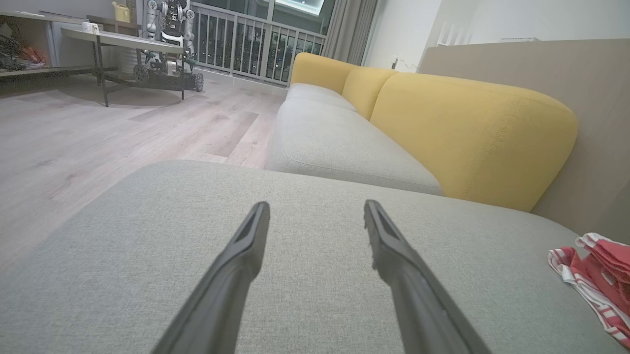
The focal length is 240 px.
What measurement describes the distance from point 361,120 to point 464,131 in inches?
22.75

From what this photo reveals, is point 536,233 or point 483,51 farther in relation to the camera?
point 483,51

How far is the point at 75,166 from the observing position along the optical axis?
38.73 inches

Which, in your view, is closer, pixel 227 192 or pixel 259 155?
pixel 227 192

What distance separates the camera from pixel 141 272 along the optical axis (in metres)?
0.230

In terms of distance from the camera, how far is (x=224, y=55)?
11.039 feet

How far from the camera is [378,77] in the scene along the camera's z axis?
1644 mm

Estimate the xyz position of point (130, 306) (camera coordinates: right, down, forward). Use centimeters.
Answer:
(-15.7, 11.6, 20.1)

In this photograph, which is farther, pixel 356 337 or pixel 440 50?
pixel 440 50

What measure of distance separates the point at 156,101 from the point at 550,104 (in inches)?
93.39

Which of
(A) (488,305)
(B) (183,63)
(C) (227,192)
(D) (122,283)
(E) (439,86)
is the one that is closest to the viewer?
(D) (122,283)

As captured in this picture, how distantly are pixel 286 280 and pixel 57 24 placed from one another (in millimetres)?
2347

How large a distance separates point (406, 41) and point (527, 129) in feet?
5.596

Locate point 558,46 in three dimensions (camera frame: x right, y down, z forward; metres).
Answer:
(0.835, -0.426, 0.767)

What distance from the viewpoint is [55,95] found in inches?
61.87

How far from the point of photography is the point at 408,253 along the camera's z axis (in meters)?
0.075

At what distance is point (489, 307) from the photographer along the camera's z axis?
27.5 centimetres

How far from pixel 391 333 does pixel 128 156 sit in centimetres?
134.6

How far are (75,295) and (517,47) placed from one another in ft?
4.653

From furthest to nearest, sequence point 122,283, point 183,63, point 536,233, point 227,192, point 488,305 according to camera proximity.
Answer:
point 183,63
point 536,233
point 227,192
point 488,305
point 122,283

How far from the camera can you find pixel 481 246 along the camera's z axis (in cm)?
38.1

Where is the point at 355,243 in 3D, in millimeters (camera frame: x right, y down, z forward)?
(56, 97, 323)

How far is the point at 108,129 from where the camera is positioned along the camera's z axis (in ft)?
4.335
